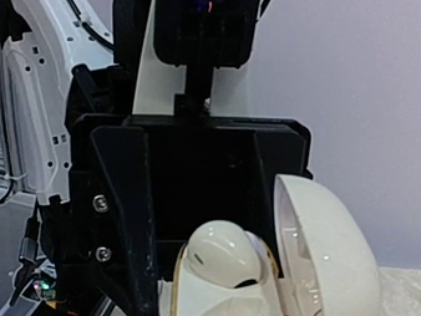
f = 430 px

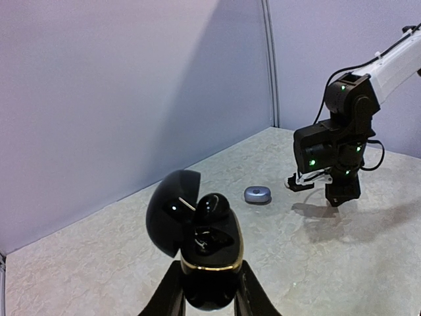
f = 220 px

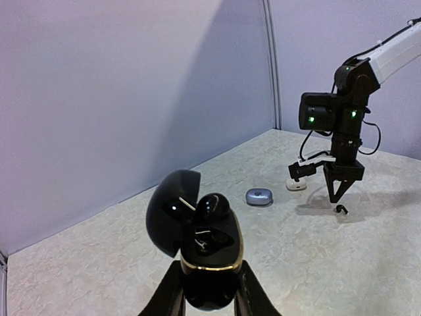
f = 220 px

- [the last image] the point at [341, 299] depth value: 248 mm
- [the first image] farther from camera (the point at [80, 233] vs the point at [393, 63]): the point at [393, 63]
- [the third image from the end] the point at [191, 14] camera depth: 140 mm
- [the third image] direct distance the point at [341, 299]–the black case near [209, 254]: 324 mm
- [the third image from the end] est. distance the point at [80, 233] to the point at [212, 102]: 81 mm
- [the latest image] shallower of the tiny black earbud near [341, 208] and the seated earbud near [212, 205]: the seated earbud
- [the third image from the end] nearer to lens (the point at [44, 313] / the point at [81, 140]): the point at [81, 140]
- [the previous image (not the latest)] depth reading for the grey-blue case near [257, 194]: 500 mm
